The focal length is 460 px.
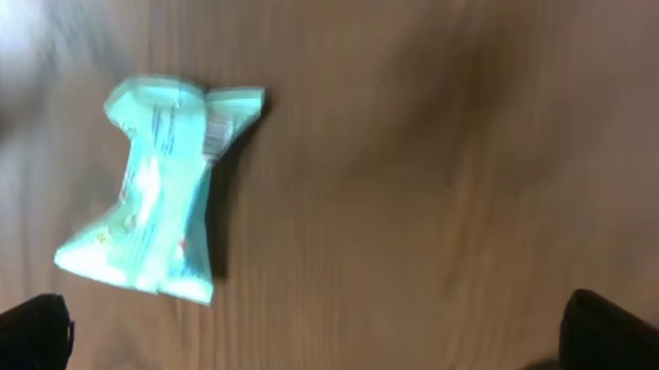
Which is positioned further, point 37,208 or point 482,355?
point 482,355

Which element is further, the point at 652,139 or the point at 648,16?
the point at 652,139

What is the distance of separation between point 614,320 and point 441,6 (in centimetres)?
23.0

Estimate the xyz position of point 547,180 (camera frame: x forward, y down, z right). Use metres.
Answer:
(0.331, -0.004, 0.149)

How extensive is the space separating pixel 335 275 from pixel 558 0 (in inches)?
8.86

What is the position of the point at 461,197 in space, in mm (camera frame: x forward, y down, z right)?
(316, 8, 87)

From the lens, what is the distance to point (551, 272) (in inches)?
13.98

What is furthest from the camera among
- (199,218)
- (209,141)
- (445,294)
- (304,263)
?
(445,294)

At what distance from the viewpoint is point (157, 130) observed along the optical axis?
0.696 feet

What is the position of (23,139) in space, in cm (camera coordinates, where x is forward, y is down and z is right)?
(23.3, -2.4, -16.8)

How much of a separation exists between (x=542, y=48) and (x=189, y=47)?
0.726 ft

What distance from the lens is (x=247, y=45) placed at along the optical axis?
251mm

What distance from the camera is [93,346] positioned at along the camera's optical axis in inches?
10.94

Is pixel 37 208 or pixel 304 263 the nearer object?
pixel 37 208

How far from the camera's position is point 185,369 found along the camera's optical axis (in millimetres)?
299

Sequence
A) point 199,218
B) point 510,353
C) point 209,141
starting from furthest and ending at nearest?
point 510,353, point 199,218, point 209,141

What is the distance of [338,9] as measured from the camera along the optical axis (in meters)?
0.259

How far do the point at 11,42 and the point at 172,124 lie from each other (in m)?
0.100

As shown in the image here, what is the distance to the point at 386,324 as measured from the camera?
12.99 inches

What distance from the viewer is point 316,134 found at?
0.277 meters

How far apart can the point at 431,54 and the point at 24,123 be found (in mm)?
237

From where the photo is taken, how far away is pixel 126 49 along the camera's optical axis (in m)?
0.235

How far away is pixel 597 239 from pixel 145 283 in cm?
31.8
